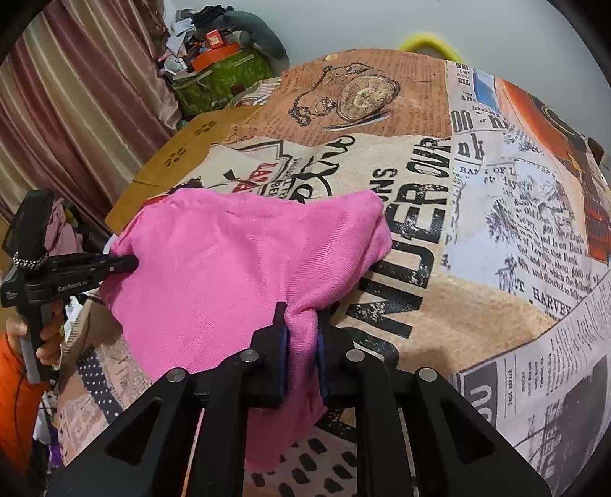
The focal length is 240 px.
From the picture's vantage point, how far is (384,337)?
0.112 metres

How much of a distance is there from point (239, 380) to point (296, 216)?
101 millimetres

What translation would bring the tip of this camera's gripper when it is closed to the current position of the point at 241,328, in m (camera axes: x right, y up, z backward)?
(-0.032, -0.004, 0.010)

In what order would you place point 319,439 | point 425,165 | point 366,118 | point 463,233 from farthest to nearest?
point 366,118 > point 425,165 > point 463,233 > point 319,439

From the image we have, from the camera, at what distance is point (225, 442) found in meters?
0.042

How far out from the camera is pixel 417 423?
53 millimetres

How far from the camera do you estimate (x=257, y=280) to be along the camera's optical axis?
0.437 feet

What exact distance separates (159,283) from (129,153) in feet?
4.992

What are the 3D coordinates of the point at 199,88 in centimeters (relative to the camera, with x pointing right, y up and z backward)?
(-61.6, 102.1, -110.2)

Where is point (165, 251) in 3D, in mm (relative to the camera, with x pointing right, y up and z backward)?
(-118, 2, -184)

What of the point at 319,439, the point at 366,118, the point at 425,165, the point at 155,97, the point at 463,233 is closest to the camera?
the point at 319,439

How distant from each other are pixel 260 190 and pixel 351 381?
9.90 inches

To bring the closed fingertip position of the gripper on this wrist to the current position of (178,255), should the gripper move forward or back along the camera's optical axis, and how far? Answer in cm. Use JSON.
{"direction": "forward", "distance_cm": 4.5}

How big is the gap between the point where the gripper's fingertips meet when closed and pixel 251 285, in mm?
34

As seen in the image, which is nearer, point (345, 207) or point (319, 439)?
point (319, 439)

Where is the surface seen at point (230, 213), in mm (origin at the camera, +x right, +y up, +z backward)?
(-53, 31, -174)

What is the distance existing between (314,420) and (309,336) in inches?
1.95

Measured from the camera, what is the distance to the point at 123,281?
195mm

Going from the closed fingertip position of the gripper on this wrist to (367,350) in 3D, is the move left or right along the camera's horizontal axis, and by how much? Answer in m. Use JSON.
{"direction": "right", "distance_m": 0.034}

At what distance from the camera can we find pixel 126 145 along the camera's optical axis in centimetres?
108.8

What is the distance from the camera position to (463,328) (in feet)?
0.318

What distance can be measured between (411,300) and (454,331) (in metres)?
0.031

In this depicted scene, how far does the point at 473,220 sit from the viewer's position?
12.2cm

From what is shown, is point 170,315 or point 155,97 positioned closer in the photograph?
point 170,315

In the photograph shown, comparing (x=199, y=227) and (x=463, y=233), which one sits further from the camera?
(x=199, y=227)

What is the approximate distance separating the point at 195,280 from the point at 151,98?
1.762 meters

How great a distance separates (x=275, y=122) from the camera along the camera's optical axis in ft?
1.291
